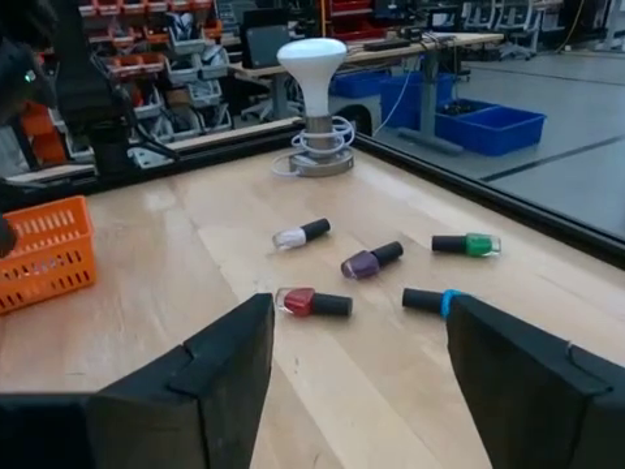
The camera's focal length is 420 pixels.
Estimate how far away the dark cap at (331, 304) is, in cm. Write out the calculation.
Physical size ≈ 3.2 cm
Endpoints: (312, 303), (352, 307)
Size in pixels = √((352 - 312)² + (307 - 303)²) = 40 px
Depth = focal length × physical size / size in pixels = 420 × 3.2 / 40 = 33.6 cm
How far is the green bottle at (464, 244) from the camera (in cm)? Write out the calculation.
Physical size ≈ 6.1 cm
Endpoints: (432, 244), (500, 244)
Size in pixels = 500 - 432 = 68 px
Depth = focal length × physical size / size in pixels = 420 × 6.1 / 68 = 37.7 cm
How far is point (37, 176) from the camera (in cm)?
66.0
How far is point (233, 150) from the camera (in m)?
0.69
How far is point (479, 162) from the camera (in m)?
2.79
